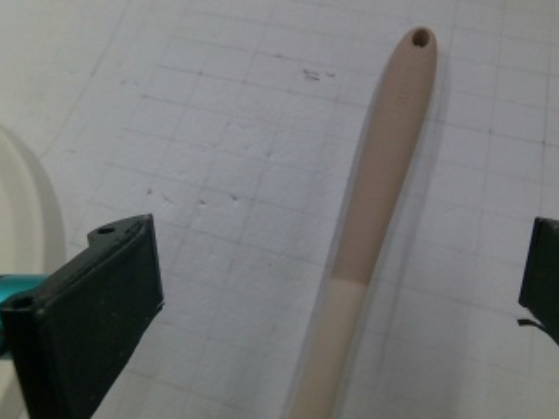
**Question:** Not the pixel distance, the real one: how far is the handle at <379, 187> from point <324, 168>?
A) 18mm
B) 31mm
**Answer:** B

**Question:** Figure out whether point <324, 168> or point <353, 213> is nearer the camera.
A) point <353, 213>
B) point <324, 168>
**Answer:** A

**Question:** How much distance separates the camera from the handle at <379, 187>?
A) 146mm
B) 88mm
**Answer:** A

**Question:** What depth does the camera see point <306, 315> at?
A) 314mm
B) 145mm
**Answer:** B

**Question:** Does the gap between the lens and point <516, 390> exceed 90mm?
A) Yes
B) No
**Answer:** A

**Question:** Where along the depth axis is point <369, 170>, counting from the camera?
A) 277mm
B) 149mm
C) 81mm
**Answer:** B

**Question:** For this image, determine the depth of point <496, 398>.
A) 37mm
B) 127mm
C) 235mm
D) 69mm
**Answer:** B

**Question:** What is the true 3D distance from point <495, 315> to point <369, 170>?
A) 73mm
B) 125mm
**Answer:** A

